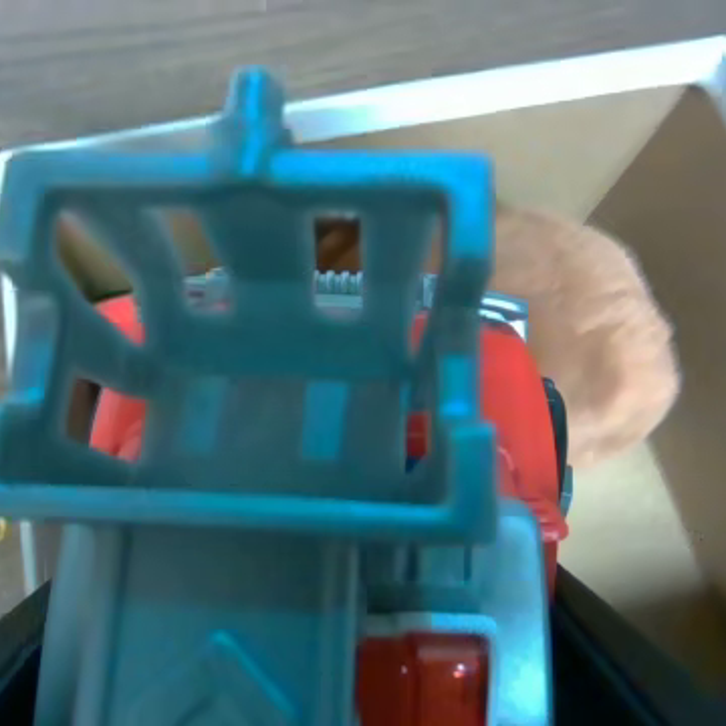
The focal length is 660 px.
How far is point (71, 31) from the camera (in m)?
0.292
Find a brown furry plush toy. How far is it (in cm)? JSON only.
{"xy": [565, 269], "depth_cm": 15.8}
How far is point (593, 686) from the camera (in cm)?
6.4
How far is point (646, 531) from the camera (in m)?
0.223
